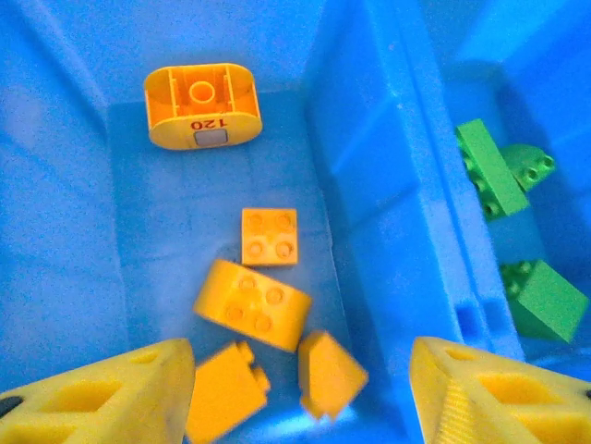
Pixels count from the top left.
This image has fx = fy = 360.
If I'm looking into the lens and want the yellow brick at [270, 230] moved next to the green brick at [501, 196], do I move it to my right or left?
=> left
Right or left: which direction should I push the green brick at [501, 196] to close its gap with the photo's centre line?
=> left
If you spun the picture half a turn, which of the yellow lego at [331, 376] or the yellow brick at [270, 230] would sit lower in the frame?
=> the yellow brick
